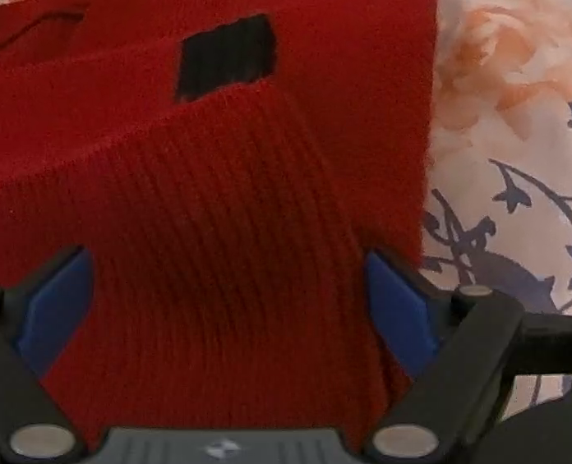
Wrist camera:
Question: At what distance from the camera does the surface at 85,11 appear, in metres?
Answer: 0.321 metres

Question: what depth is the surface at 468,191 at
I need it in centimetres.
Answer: 21.0 centimetres

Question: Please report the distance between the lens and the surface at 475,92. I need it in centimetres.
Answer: 23.2 centimetres

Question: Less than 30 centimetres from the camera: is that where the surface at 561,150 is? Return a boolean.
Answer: true

